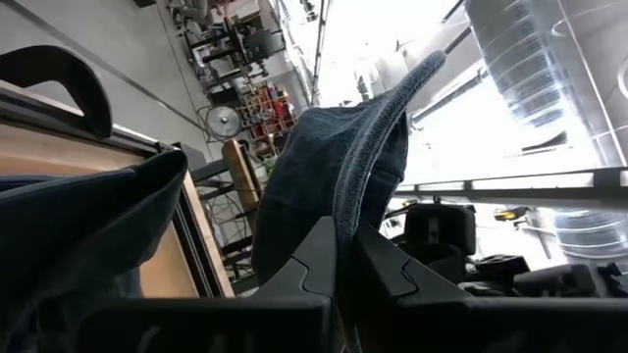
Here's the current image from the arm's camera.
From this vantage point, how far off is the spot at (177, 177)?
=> About 20.5 centimeters
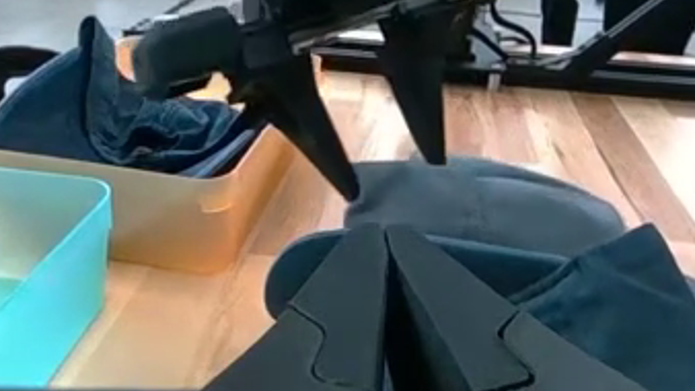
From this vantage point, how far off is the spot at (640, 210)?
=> About 49.7 centimeters
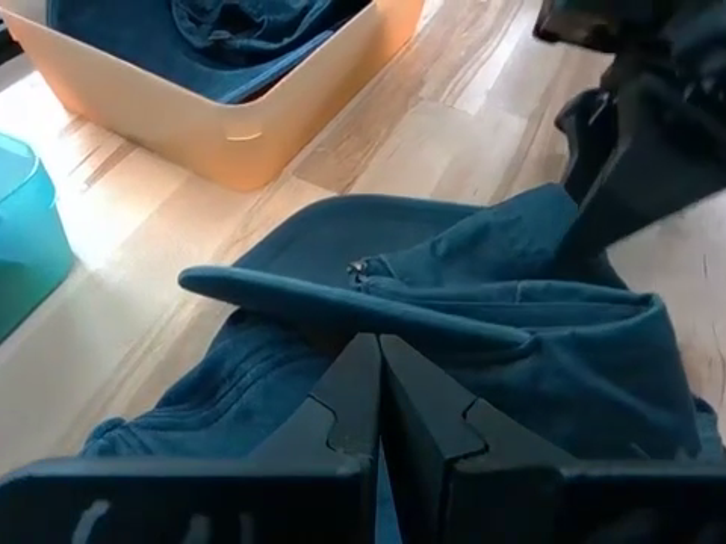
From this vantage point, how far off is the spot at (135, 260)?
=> About 25.5 centimeters
